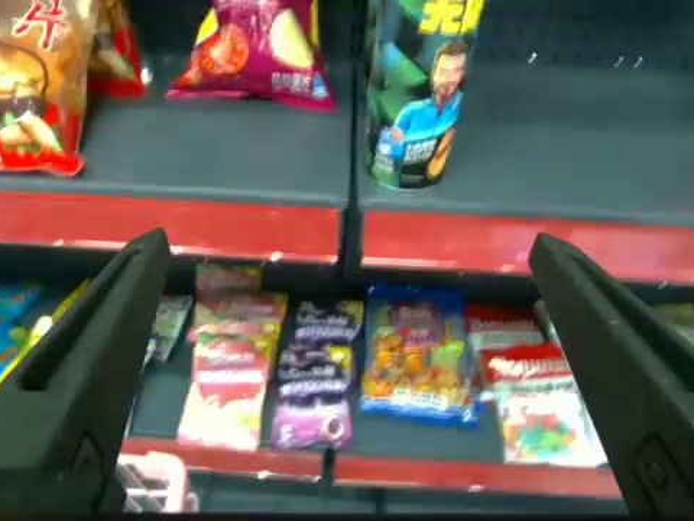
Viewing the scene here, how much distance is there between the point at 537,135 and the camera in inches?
17.78

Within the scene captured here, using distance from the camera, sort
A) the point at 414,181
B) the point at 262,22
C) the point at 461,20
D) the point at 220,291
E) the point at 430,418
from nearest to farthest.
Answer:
the point at 461,20
the point at 414,181
the point at 262,22
the point at 430,418
the point at 220,291

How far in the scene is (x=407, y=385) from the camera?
682mm

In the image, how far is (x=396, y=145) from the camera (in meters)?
0.345

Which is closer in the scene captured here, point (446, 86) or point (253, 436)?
point (446, 86)

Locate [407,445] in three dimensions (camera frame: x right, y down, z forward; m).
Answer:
(0.080, 0.254, 0.651)

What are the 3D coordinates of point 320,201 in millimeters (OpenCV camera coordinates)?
(-21, -43, 352)

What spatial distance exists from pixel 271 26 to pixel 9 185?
0.859 feet

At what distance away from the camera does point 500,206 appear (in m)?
0.356

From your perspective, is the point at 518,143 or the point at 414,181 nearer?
the point at 414,181

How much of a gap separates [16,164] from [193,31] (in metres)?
0.280

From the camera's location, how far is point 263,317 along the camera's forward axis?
2.498ft

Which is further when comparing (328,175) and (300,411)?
(300,411)

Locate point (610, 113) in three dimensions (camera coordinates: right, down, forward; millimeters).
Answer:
(265, -148, 498)

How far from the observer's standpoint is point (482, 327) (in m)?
0.776

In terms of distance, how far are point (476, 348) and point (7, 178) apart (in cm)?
63.7

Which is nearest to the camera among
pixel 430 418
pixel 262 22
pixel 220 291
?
pixel 262 22

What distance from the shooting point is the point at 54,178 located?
1.163 ft

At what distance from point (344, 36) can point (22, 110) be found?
0.347 metres

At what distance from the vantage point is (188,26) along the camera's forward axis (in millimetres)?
543

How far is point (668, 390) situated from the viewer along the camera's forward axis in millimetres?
82

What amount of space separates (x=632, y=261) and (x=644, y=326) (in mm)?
308

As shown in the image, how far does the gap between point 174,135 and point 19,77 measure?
4.82 inches
